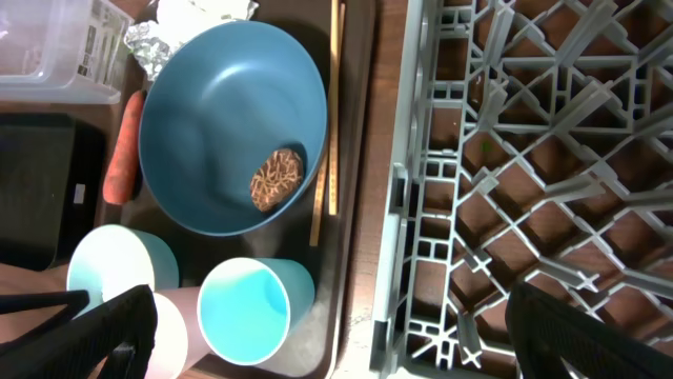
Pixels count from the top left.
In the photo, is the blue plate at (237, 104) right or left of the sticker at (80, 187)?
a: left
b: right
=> b
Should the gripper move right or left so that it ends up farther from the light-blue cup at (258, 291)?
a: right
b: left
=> a
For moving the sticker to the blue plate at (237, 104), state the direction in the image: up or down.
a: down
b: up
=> b
